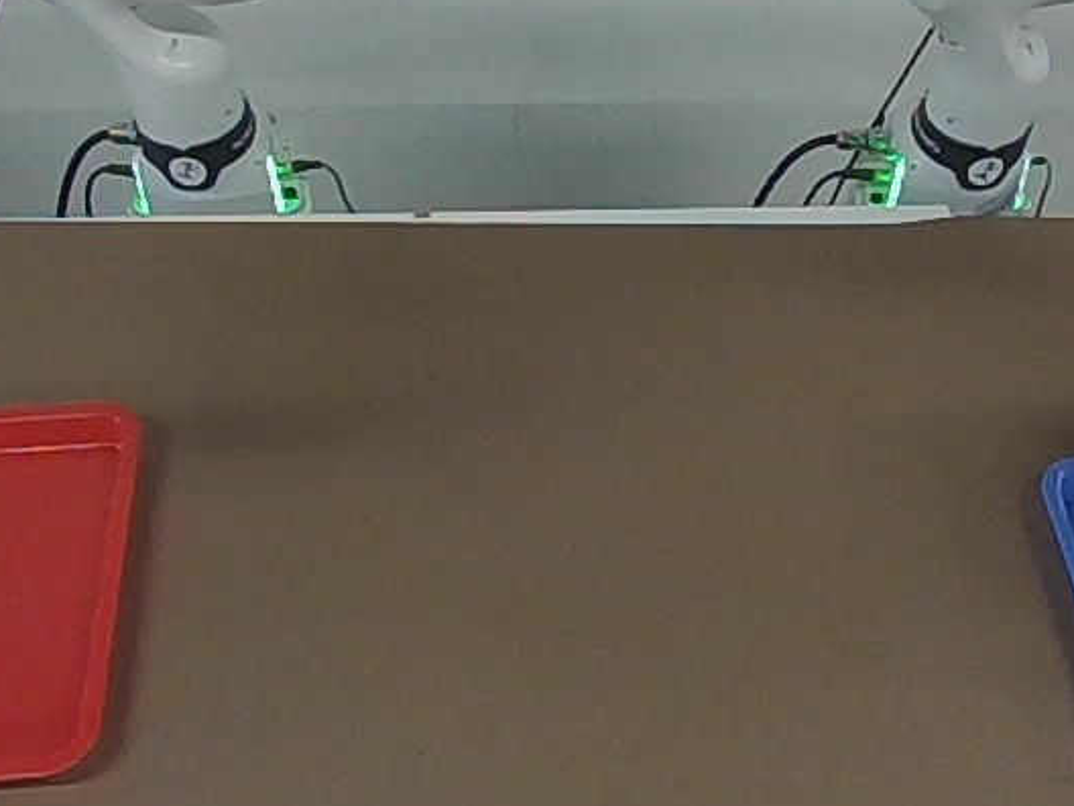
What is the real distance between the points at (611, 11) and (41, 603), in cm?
118.0
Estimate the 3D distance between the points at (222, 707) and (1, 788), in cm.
15.8
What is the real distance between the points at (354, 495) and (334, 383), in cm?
12.7
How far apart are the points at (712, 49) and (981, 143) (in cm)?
65.6
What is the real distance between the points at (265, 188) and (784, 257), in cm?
56.2
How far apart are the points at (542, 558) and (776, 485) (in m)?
0.214
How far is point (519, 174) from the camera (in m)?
2.008
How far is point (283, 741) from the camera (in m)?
0.922
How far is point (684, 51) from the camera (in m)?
1.837
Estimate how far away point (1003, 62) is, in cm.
119.8
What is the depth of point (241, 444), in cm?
108.2
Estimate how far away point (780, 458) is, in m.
1.082
